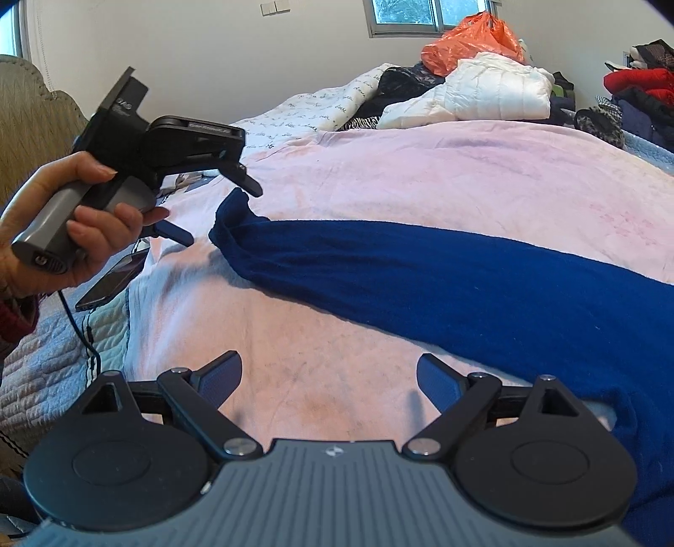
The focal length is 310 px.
Find a dark blue knitted garment. Give the pixel, then the depth in meters. Not visible? Then just say "unknown".

column 442, row 274, 0.232 metres

Do you have the orange plastic bag in sight? Answer yes or no.

yes

What is the depth value of the spot at pixel column 172, row 36?

1.328 metres

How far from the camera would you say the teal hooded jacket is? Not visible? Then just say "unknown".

unknown

Locate a phone and estimate the distance from the camera (meters). Not visible? Then just say "unknown".

column 113, row 279, 0.373 metres

